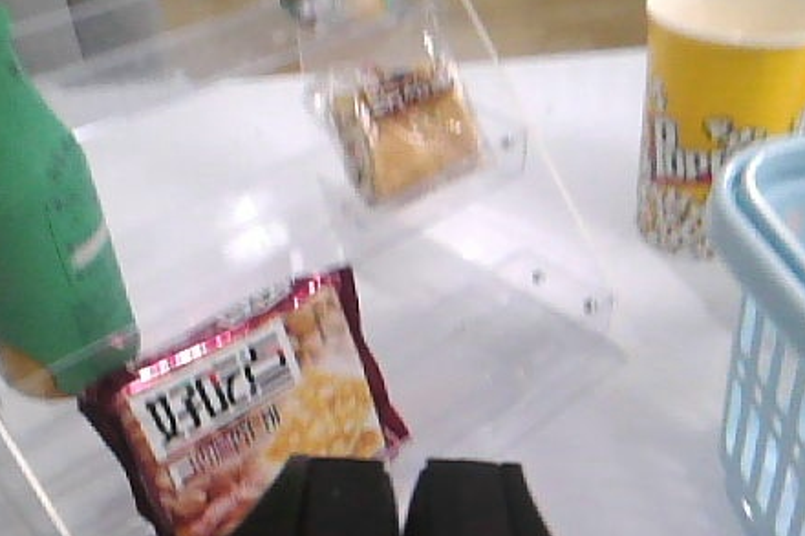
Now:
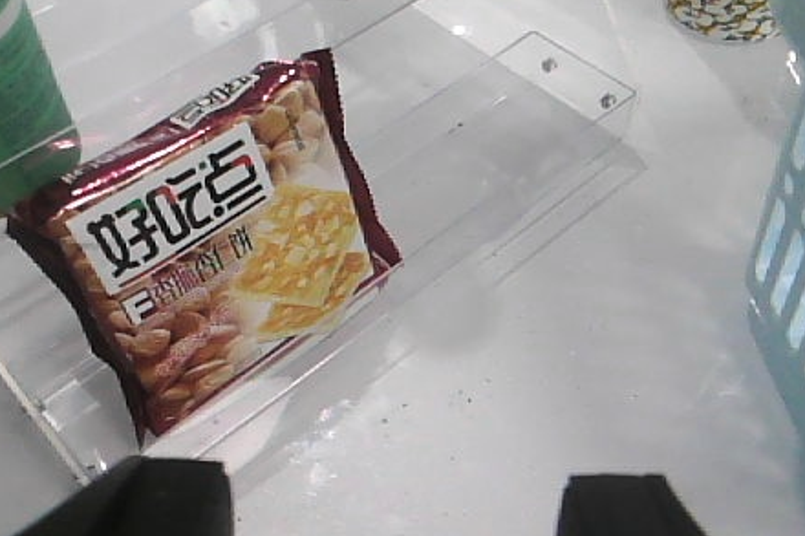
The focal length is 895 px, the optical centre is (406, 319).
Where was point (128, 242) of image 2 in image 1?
[177, 417]
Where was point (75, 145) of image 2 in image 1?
[136, 339]
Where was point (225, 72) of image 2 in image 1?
[263, 284]
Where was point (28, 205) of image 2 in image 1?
[95, 388]
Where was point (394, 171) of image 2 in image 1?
[404, 365]
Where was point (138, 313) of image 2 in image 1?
[180, 478]
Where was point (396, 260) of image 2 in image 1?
[405, 436]
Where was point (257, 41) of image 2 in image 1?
[288, 261]
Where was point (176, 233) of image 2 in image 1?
[217, 409]
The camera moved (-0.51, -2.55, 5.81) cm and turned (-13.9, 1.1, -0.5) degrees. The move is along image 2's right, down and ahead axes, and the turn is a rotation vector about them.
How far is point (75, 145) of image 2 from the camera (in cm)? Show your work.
Match in image 1: (136, 339)
Lens distortion: small
Corrected for the turn = (136, 339) rotated by (13.9, -1.1, 0.5) degrees = (111, 116)
Shift in x = 111 − 75 = 36 px
Pixels from centre = 111 − 406 = -295 px
Depth = (focal length × move right − pixels from centre × move ahead) ÷ shift = (895 × (-0.51) − (-295) × 5.81) ÷ 36 = (-456.45 − (-1713.95)) ÷ 36 = 1257.5 ÷ 36 = 34.9 cm
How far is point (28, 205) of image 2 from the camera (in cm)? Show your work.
Match in image 1: (95, 388)
Lens distortion: small
Corrected for the turn = (95, 388) rotated by (13.9, -1.1, 0.5) degrees = (72, 166)
Shift in x = 72 − 28 = 44 px
Pixels from centre = 72 − 406 = -334 px
Depth = (focal length × move right − pixels from centre × move ahead) ÷ shift = (895 × (-0.51) − (-334) × 5.81) ÷ 44 = (-456.45 − (-1940.54)) ÷ 44 = 1484.09 ÷ 44 = 33.7 cm
